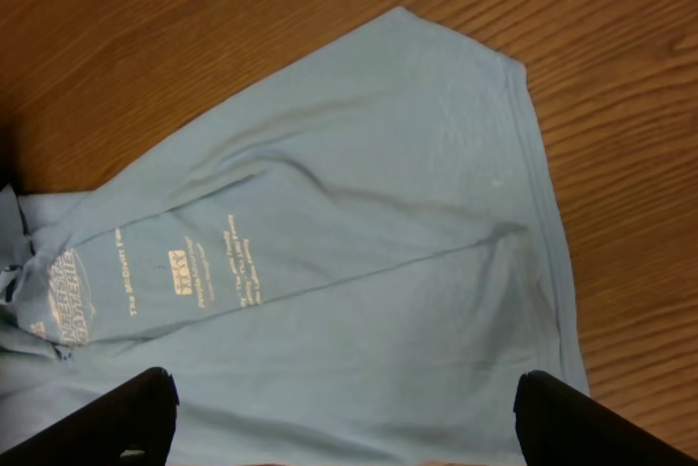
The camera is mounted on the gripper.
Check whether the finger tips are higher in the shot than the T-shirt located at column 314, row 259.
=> No.
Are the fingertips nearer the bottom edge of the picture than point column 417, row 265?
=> Yes.
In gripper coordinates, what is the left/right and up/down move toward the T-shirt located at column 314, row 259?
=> 0.026 meters left, 0.095 meters down.
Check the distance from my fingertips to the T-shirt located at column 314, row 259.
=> 0.264 meters.
